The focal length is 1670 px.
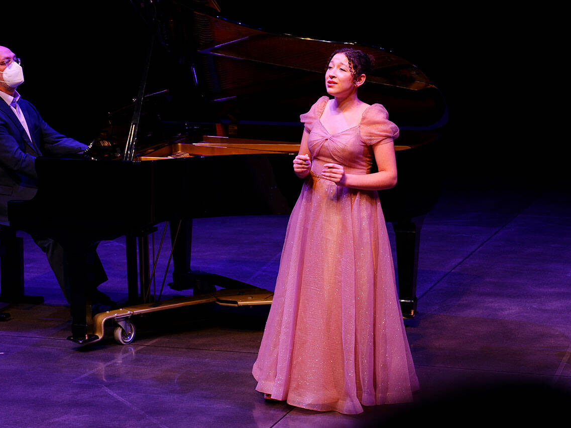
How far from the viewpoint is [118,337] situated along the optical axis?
8105mm

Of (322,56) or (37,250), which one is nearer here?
(322,56)

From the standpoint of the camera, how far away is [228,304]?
860cm

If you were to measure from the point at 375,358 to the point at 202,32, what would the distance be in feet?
10.1

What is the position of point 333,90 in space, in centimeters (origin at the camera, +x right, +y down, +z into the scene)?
(18, -46, 626)

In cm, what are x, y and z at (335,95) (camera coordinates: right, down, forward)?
(19, -45, 633)

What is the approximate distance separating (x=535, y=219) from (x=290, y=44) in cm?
565

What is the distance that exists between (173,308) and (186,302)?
106 millimetres

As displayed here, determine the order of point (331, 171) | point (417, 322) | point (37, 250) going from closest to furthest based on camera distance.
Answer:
1. point (331, 171)
2. point (417, 322)
3. point (37, 250)

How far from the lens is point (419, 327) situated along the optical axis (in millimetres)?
8675

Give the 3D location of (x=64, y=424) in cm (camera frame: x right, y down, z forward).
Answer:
(-82, 78, 618)

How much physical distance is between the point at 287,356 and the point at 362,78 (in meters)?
1.10

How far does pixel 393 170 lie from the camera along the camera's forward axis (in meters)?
6.30

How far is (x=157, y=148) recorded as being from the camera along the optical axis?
9.03m

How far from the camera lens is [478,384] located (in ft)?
23.1

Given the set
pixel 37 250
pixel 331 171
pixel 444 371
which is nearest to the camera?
pixel 331 171

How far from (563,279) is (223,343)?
3.02m

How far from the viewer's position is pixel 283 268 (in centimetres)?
659

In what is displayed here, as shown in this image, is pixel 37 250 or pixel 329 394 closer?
pixel 329 394

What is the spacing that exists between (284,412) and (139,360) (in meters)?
1.44

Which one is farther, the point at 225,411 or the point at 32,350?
the point at 32,350

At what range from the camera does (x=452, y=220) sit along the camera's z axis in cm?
1431

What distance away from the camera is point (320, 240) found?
638 cm
